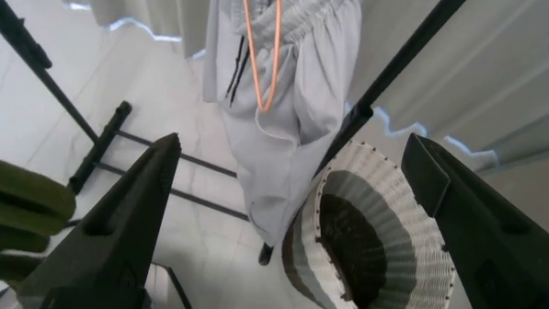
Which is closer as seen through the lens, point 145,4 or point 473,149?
point 145,4

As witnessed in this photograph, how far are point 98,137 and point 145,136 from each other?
171mm

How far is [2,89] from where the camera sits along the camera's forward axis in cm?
111.5

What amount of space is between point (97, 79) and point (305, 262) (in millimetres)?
1109

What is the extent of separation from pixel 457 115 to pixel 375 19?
25.40 inches

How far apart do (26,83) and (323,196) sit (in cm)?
124.7

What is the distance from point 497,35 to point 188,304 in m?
1.274

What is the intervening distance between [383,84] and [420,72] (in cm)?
87.9

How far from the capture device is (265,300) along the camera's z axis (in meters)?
1.032

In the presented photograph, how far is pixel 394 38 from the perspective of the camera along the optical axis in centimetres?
106.8

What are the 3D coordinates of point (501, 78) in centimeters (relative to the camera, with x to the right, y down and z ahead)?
(86.3, -28.9, 111.5)

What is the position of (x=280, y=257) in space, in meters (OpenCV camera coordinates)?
(0.019, 0.377, 1.093)

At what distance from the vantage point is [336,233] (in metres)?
1.070

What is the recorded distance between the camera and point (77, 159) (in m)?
1.079

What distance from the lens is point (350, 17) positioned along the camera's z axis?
279 mm

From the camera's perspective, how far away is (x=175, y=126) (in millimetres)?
1208

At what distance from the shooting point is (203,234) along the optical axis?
107.2 cm

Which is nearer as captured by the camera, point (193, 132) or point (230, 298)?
point (230, 298)

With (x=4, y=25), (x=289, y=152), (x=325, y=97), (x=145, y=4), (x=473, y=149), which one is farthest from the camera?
(x=473, y=149)

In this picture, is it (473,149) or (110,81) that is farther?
(473,149)

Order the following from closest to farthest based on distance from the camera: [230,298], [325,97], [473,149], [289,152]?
1. [325,97]
2. [289,152]
3. [230,298]
4. [473,149]

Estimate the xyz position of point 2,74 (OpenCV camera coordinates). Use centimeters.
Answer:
(-108.8, -32.1, 113.8)

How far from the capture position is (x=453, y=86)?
3.952 ft
